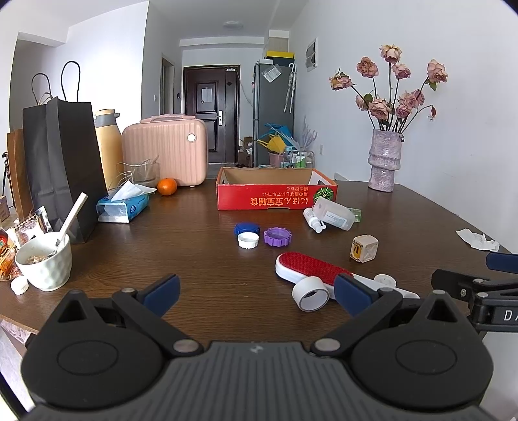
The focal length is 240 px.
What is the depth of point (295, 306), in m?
0.318
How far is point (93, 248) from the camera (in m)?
0.427
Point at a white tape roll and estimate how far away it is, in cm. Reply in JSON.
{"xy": [310, 293], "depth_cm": 29.9}
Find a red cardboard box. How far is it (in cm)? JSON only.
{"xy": [240, 187], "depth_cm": 61.5}
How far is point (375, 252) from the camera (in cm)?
42.1
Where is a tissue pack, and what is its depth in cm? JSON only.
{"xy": [117, 211], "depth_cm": 53.3}
